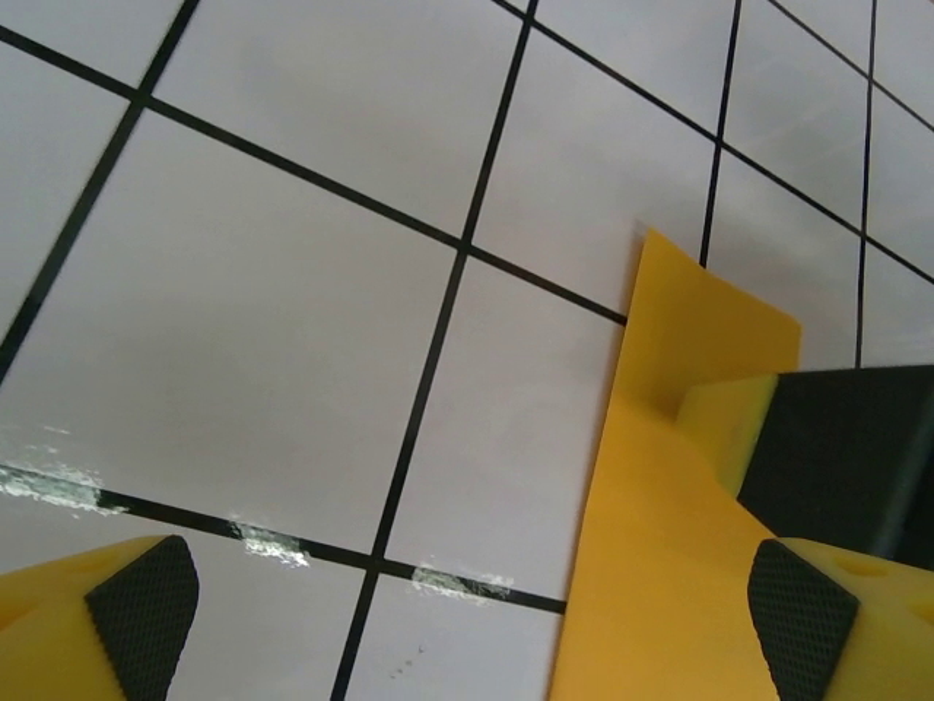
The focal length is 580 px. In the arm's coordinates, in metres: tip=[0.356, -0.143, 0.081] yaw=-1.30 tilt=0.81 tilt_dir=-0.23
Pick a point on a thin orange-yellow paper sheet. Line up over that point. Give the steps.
Thin orange-yellow paper sheet: at (660, 628)
Spot straight below the gripper: (352, 532)
Offset right in the image ≈ 0.107 m
Offset up in the image ≈ -0.034 m
Image right, in the arm's axes = (cos(yaw), sin(yaw)) = (cos(-1.30), sin(-1.30)) = (0.267, -0.964)
Image up, in the arm's axes = (-sin(yaw), cos(yaw)) = (0.964, 0.267)
Move = offset right × image right + offset up × image up = 0.107 × (0.267, -0.964) + (-0.034) × (0.964, 0.267) = (-0.004, -0.112) m
New position = tip + move = (0.356, -0.143) + (-0.004, -0.112) = (0.352, -0.255) m
Distance to move = √((-0.004)² + (-0.112)²) = 0.112 m
Lined up already (within 0.02 m)? 0.112 ≥ 0.02, so no
